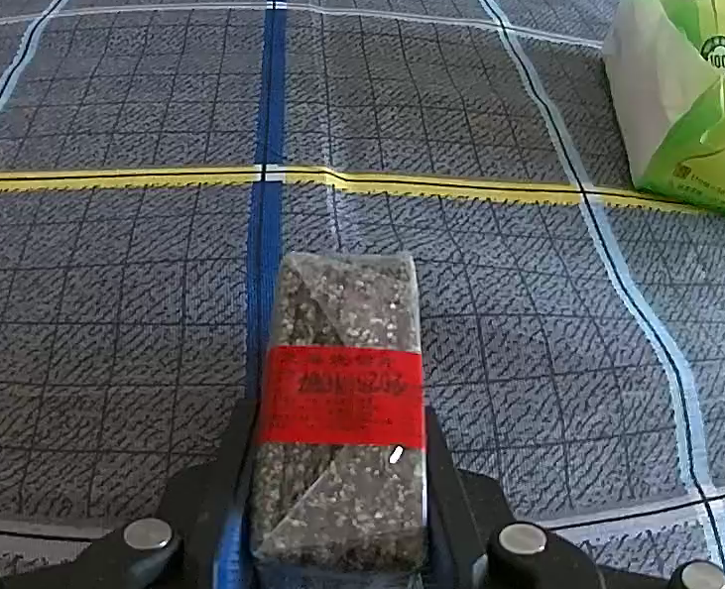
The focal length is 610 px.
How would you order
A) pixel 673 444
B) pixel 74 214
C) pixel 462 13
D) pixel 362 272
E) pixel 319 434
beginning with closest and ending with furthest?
pixel 319 434, pixel 362 272, pixel 673 444, pixel 74 214, pixel 462 13

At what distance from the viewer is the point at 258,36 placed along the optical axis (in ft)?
0.748

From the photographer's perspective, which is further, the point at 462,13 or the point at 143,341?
the point at 462,13

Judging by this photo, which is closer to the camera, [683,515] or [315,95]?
[683,515]

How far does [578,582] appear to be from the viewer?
0.225 ft

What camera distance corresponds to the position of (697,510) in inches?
4.91

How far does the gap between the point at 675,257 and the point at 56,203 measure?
0.635 feet

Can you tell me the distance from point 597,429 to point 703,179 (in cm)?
10.3

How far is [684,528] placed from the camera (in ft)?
0.400

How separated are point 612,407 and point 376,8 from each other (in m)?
0.202

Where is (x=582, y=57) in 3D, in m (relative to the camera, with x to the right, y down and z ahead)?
(0.102, -0.107, 0.252)

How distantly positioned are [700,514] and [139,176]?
0.591ft

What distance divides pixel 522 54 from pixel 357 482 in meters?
0.215

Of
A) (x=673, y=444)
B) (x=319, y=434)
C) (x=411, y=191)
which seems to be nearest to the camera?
(x=319, y=434)

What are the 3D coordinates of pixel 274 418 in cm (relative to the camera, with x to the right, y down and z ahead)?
(-1.4, 2.0, 9.6)

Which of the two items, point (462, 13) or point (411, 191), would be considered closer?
point (411, 191)

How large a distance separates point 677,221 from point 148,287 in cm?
17.0

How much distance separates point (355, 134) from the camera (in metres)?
0.195

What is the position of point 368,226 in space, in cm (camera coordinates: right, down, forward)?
(0.2, -1.9, 17.0)

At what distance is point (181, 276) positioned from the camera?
15.2 centimetres

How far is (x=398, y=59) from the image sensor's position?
0.228 meters

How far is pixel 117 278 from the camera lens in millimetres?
150

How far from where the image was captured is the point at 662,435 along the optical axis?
137 millimetres
